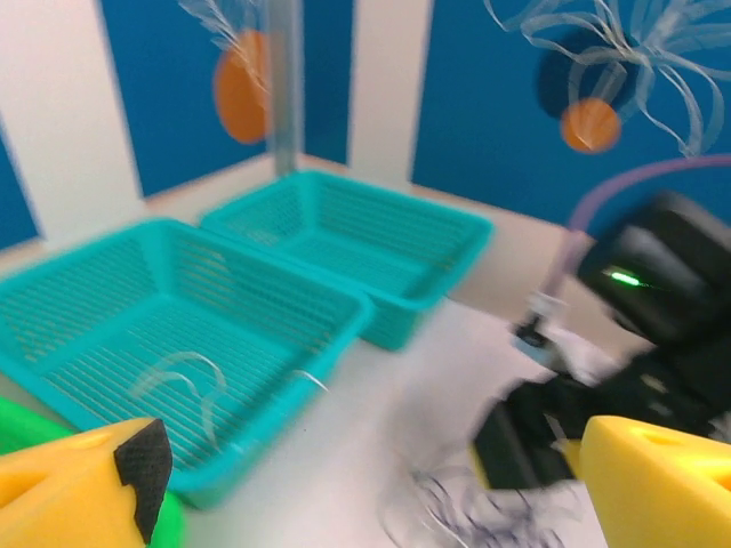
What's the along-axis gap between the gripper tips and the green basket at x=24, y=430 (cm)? 17
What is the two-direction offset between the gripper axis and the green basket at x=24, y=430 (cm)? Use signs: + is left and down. [+25, +17]
